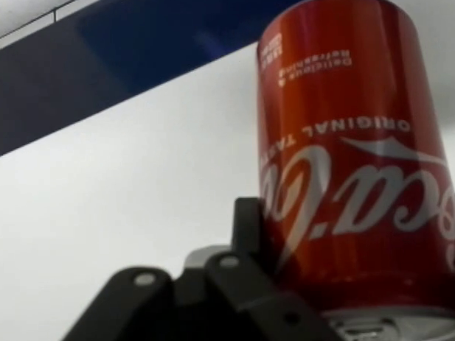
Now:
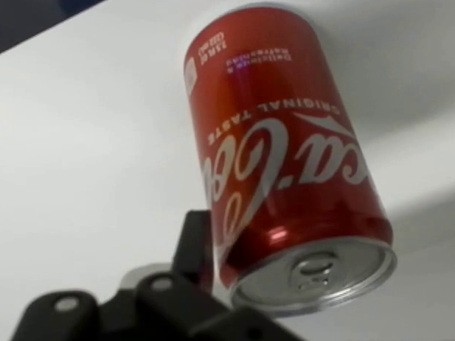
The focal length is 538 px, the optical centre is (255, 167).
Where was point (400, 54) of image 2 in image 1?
[445, 114]
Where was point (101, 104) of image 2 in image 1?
[171, 160]
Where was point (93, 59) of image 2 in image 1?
[171, 121]
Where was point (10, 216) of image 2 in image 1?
[70, 258]
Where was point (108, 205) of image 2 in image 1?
[161, 248]
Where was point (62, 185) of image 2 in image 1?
[122, 230]
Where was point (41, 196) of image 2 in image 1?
[102, 240]
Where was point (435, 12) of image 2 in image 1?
out of view
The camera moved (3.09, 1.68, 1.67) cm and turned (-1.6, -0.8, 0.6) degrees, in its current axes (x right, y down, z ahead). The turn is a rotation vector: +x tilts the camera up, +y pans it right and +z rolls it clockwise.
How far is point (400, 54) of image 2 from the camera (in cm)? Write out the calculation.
Same point in image 1: (445, 114)
Lens distortion: small
Corrected for the turn = (445, 114) rotated by (1.6, 0.8, -0.6) degrees = (453, 96)
Disparity in x = 453 - 400 = 53 px
Pixels from centre = 453 - 255 = 198 px
Depth = (focal length * move right - pixels from centre * move ahead) / disparity = (538 * 3.09 - 198 * 1.67) / 53 = (1662.42 - 330.66) / 53 = 1331.76 / 53 = 25.1 cm
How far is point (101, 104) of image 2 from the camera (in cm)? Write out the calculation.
Same point in image 1: (171, 160)
Lens distortion: small
Corrected for the turn = (171, 160) rotated by (1.6, 0.8, -0.6) degrees = (178, 146)
Disparity in x = 178 - 101 = 77 px
Pixels from centre = 178 - 255 = -77 px
Depth = (focal length * move right - pixels from centre * move ahead) / disparity = (538 * 3.09 - (-77) * 1.67) / 77 = (1662.42 - (-128.59)) / 77 = 1791.01 / 77 = 23.3 cm
